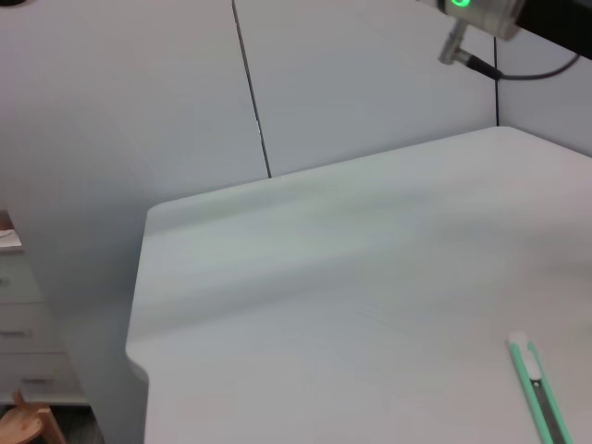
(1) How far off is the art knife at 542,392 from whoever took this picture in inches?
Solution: 14.5
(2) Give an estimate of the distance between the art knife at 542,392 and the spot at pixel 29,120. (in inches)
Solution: 28.0
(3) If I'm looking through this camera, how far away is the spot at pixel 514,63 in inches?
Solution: 33.6
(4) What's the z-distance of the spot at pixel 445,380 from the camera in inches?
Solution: 15.7
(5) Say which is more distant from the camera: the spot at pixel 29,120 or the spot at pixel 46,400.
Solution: spot at pixel 46,400
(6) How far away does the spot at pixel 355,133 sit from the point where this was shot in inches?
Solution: 35.1
